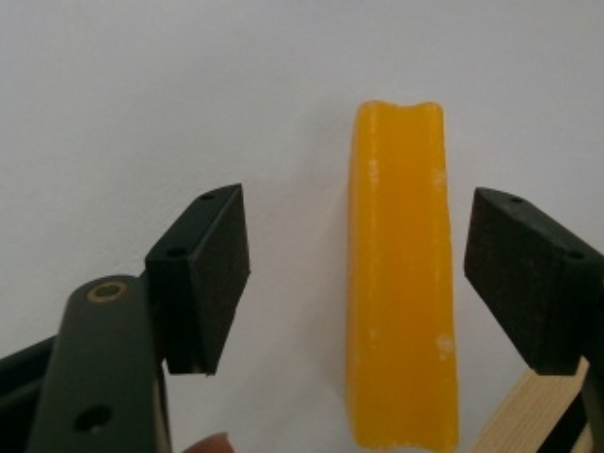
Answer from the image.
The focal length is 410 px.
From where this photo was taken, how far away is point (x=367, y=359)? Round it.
12cm.
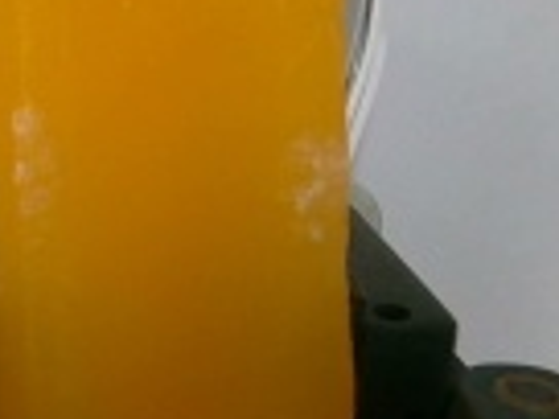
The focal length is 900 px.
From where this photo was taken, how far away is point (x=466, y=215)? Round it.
21cm.
